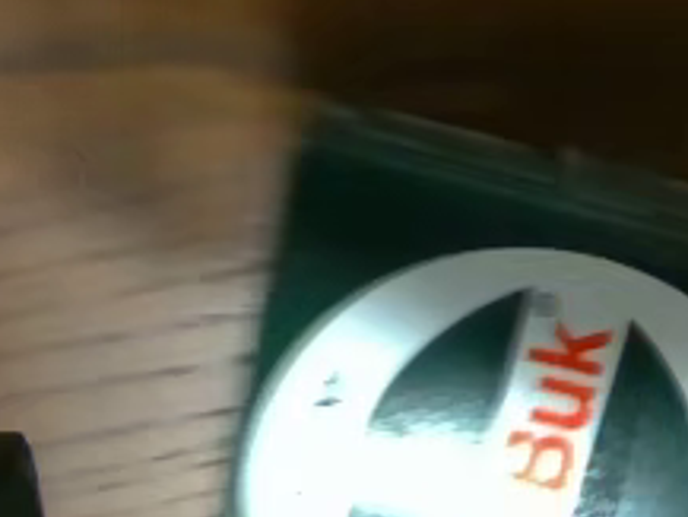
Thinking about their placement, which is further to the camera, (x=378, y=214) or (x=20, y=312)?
(x=20, y=312)

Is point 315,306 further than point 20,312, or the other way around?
point 20,312

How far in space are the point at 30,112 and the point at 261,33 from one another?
0.03m

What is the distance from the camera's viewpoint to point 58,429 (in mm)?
138

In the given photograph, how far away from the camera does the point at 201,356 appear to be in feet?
0.43

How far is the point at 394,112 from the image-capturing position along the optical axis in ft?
0.38

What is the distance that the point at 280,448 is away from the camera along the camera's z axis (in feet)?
0.34

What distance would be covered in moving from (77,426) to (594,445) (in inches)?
2.73

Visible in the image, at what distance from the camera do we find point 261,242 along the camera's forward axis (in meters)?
0.12

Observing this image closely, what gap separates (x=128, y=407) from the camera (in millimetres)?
136

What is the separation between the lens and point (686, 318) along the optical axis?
9.3cm

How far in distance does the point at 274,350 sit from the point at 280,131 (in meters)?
0.03

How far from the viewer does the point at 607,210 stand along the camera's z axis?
9.4cm

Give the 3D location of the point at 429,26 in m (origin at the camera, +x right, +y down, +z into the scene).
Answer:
(0.010, -0.026, 0.113)

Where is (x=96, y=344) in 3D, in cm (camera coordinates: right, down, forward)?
(-3.0, 1.0, 13.3)

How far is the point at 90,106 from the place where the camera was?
123 millimetres

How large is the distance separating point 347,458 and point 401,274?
19 millimetres

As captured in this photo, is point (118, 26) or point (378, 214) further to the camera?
point (118, 26)

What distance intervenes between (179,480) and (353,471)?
0.139 ft

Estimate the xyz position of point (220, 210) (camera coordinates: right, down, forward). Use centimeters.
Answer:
(-1.4, -0.6, 12.5)

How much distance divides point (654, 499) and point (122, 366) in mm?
68
